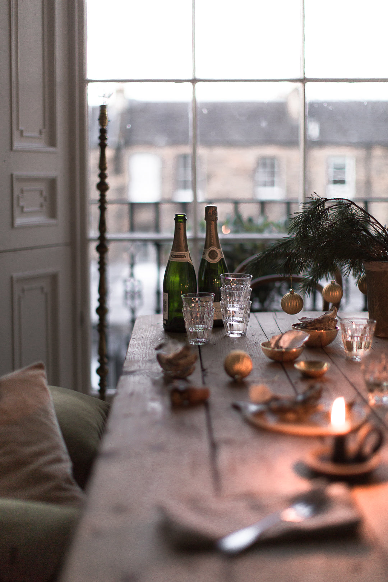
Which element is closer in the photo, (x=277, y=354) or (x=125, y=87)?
(x=277, y=354)

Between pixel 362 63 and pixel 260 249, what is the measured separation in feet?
3.37

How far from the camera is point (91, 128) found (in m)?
2.74

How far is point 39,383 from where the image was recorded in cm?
112

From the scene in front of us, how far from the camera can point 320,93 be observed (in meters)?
2.74

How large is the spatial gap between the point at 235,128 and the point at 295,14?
1.99 ft

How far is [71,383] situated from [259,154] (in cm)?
149

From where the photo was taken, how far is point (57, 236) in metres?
2.69

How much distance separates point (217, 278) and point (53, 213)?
133 centimetres

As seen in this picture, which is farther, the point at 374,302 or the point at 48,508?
the point at 374,302

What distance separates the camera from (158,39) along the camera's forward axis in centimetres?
272

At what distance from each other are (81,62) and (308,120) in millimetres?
1134

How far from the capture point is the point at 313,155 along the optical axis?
279cm

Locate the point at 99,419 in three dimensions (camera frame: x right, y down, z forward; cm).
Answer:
(-25, 34, 147)

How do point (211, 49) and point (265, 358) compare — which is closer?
point (265, 358)

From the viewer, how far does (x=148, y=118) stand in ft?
9.09

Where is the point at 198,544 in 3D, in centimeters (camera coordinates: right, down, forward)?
(0, 26, 57)

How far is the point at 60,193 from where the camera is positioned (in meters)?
2.69

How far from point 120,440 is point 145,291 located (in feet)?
7.47

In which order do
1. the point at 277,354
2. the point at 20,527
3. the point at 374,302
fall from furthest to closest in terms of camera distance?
the point at 374,302 → the point at 277,354 → the point at 20,527

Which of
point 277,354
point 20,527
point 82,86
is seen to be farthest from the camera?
point 82,86

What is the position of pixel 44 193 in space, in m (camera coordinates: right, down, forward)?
(-0.70, -0.46, 2.62)

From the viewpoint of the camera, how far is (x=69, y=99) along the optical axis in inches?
105
